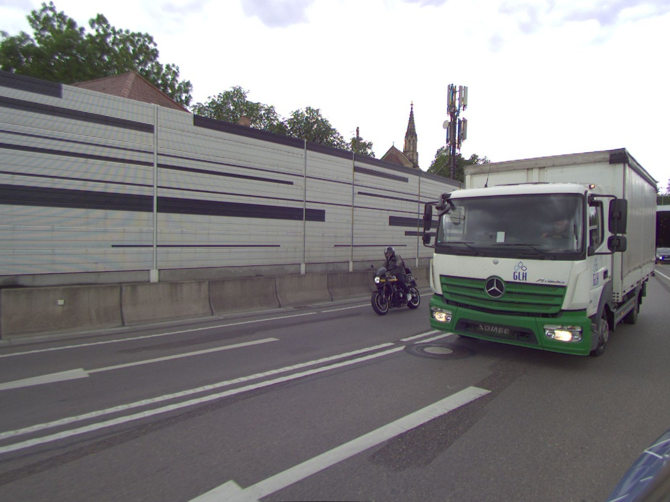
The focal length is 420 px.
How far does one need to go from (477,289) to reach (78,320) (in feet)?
24.3

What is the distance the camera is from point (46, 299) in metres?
7.73

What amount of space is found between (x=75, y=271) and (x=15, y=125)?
3160mm

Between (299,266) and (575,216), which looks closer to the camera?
(575,216)

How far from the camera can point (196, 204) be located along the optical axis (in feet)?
36.5

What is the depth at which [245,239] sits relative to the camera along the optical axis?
12323 mm

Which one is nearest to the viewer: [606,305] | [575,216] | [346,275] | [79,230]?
[606,305]

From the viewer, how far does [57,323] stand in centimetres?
776

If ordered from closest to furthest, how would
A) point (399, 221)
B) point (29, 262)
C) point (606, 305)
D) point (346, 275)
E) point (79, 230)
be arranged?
point (606, 305) < point (29, 262) < point (79, 230) < point (346, 275) < point (399, 221)

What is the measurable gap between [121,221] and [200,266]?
2346 millimetres

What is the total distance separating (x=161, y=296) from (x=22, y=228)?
310 cm

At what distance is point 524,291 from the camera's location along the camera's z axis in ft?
19.3

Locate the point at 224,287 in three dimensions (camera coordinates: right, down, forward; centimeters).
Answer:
(-277, 87, 1029)

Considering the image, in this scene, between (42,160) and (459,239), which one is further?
(42,160)

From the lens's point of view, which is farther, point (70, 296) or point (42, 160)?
point (42, 160)

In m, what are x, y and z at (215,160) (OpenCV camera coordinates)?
(-3.36, -2.45, 11.50)

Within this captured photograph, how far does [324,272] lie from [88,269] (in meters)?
7.53

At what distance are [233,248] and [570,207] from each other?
8558mm

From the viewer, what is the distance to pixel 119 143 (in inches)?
383

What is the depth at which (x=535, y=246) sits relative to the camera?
5.75m

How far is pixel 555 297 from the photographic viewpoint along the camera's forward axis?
5.60 metres

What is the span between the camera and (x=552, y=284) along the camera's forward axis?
5595 millimetres

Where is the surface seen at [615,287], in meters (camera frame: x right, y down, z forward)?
(4.30, 0.54, 6.50)
